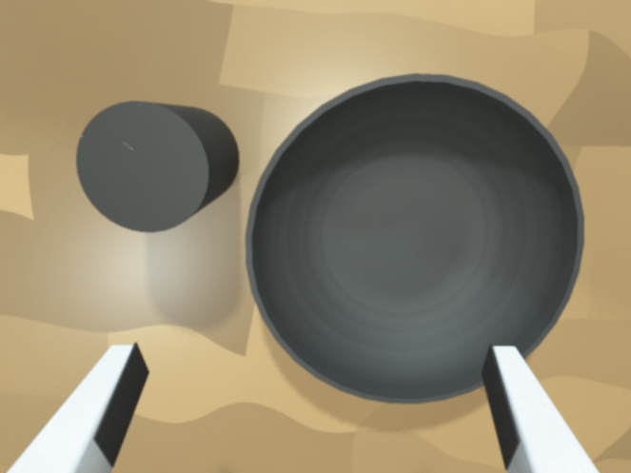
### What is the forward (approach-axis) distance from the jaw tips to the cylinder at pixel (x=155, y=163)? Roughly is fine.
7 cm.

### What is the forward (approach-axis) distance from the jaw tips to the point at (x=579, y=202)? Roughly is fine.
10 cm.

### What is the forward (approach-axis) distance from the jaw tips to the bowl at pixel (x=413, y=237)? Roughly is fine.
12 cm.

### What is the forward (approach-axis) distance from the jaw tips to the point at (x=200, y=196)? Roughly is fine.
7 cm.

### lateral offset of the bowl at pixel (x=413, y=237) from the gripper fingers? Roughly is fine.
5 cm right.

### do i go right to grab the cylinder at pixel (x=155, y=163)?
No.

